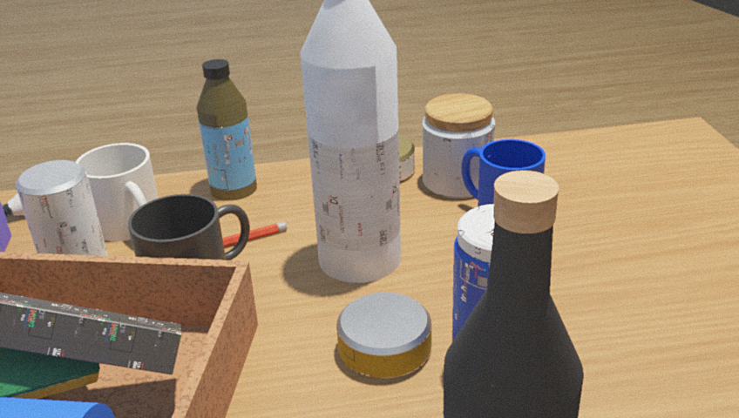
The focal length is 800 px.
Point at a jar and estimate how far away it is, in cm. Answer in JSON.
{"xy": [453, 139], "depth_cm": 90.4}
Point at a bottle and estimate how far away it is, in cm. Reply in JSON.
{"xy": [226, 134], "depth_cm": 92.0}
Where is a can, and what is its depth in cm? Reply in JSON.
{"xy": [60, 209], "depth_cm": 77.2}
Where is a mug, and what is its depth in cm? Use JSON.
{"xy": [118, 188], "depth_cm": 86.8}
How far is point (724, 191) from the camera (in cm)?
94.1
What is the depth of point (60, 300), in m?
0.769
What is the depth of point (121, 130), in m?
2.847
